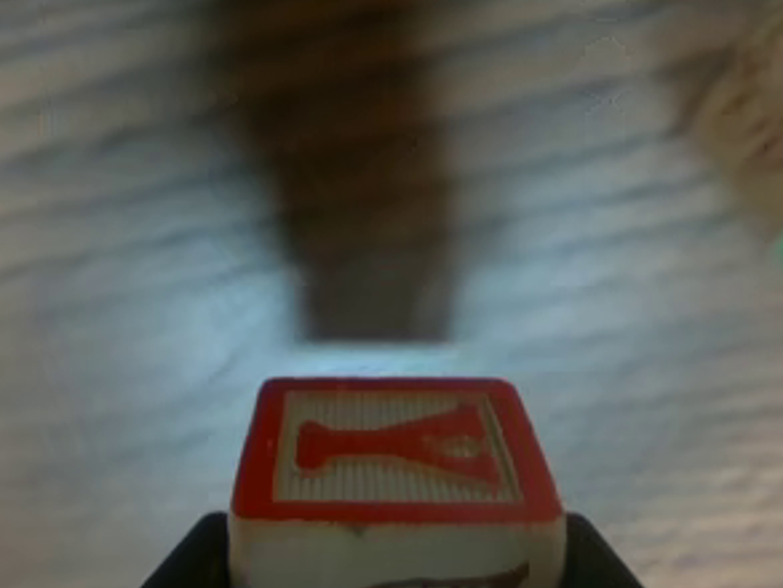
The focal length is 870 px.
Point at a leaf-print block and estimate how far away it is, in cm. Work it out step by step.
Position in the image: (394, 503)
Edge pixels: (233, 557), (562, 557)
Span in pixels = 562 - 233 = 329 px
True span ≈ 2.9 cm
Depth = focal length * true span / span in pixels = 870 * 2.9 / 329 = 7.7 cm
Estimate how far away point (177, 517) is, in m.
0.144
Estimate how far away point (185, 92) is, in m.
0.109
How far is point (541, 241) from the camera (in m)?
0.121
